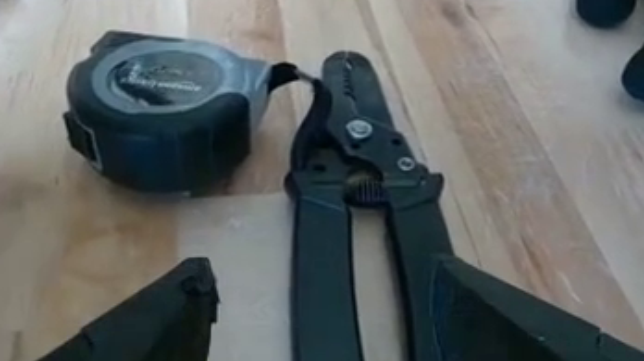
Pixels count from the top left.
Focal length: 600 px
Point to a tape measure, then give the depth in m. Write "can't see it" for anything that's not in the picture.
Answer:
<163, 112>, 0.184 m
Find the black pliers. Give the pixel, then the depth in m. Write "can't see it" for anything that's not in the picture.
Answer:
<324, 282>, 0.169 m
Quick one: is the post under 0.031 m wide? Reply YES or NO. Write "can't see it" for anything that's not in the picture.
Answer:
can't see it
